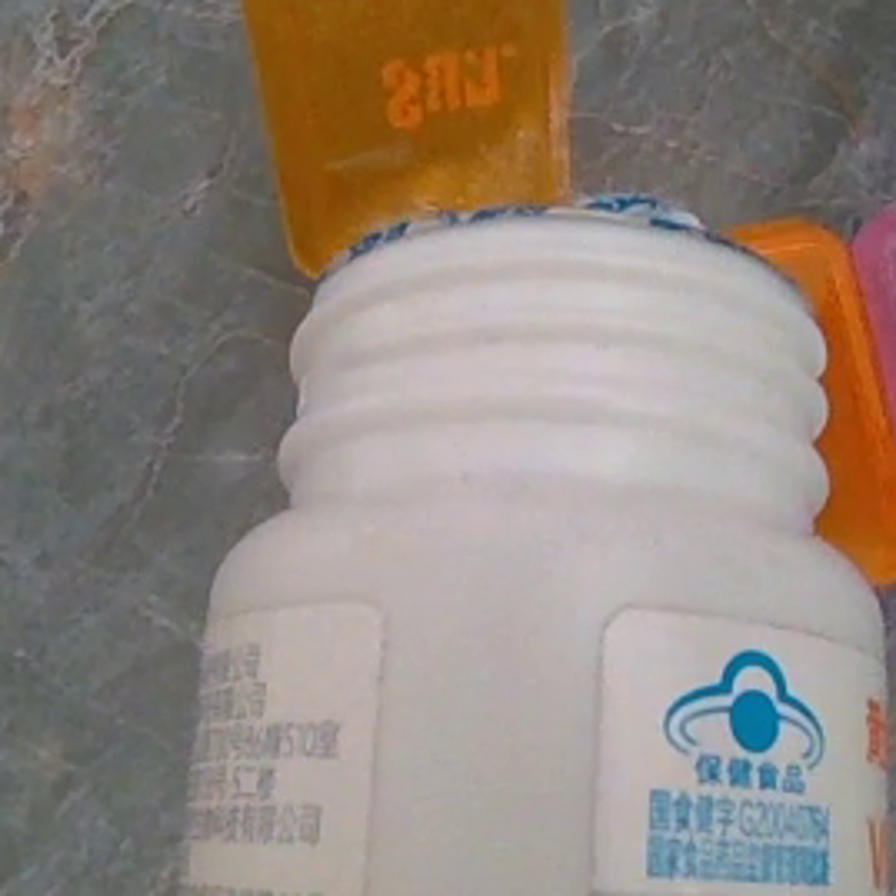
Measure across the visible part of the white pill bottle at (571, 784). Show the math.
True span ≈ 4.0 cm
Opposite edges: (191, 784), (884, 784)
Apparent span = 884 - 191 = 693 px
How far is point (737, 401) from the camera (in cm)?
7.6
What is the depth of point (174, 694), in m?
0.148
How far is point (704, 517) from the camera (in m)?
0.072
